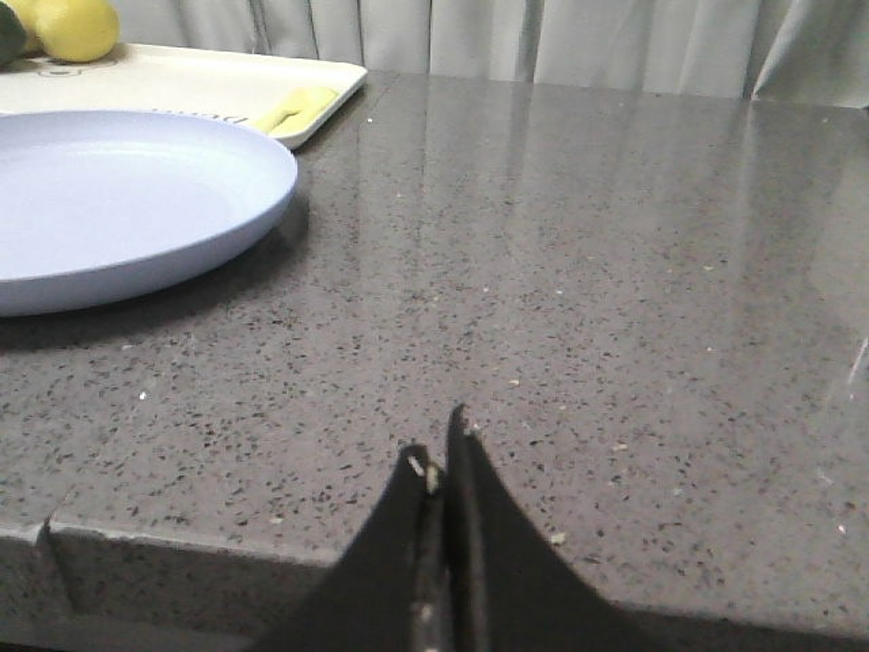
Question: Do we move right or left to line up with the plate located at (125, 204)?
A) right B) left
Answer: B)

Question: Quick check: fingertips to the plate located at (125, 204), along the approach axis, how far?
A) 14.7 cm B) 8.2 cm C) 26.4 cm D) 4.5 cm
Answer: C)

